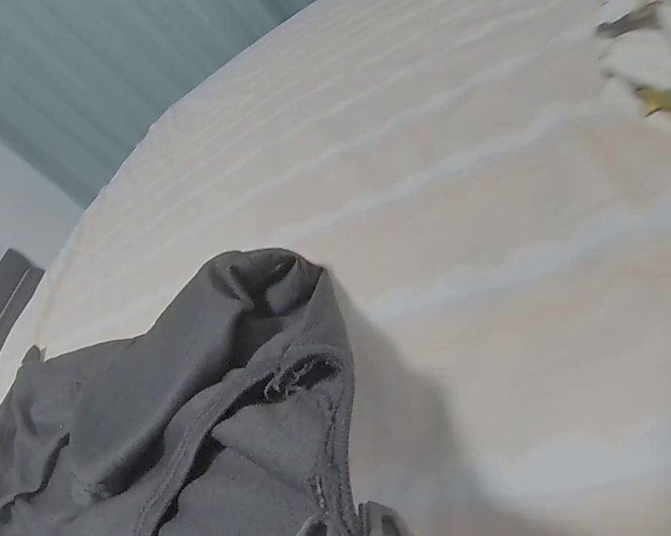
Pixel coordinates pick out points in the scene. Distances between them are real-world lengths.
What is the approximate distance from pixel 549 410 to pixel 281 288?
130mm

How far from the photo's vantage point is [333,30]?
0.576 metres

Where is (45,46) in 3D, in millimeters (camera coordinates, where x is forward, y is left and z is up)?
(1445, 1288, 1015)

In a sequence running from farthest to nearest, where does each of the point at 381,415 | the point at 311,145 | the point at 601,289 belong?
1. the point at 311,145
2. the point at 381,415
3. the point at 601,289

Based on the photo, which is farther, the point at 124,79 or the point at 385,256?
the point at 124,79

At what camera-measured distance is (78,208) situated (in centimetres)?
222.8

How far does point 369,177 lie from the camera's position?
0.242 m

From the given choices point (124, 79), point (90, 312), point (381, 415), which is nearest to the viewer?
point (381, 415)

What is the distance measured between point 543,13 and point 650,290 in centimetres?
24.7

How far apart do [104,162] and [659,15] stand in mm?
2365

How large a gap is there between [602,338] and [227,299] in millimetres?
155

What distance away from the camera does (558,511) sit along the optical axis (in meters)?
0.087

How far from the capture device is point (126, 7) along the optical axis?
1.317 meters

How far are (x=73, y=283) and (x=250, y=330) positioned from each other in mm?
594

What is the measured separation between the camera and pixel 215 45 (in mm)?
1428

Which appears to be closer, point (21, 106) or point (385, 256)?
point (385, 256)

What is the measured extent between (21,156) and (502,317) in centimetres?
273.4

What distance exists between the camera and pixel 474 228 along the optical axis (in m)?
0.167

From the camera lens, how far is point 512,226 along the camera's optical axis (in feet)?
0.511

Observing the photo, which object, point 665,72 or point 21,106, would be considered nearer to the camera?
point 665,72

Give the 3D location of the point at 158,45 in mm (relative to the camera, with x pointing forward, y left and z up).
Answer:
(1447, 710, 907)

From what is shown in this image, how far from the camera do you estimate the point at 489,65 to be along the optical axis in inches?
9.59

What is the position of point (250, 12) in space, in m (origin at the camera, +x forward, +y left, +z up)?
(1.316, 0.309, 0.929)
